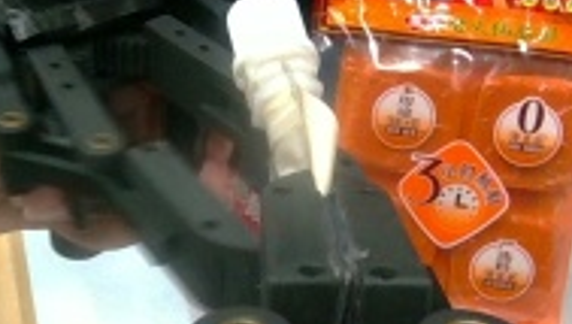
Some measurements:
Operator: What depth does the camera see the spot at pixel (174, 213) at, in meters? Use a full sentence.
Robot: Looking through the camera, the spot at pixel (174, 213) is about 0.140 m away.
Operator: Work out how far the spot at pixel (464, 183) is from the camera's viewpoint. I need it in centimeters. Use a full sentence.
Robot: The spot at pixel (464, 183) has a depth from the camera of 37.7 cm.
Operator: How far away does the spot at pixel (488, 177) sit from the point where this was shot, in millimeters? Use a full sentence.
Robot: The distance between the lens and the spot at pixel (488, 177) is 375 mm.
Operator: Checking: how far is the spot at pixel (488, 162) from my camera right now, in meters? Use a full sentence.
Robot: In camera coordinates, the spot at pixel (488, 162) has a depth of 0.376 m.
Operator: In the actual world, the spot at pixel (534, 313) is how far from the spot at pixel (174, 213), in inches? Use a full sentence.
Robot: distance from the spot at pixel (534, 313) to the spot at pixel (174, 213) is roughly 12.1 in
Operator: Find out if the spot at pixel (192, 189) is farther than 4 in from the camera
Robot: Yes
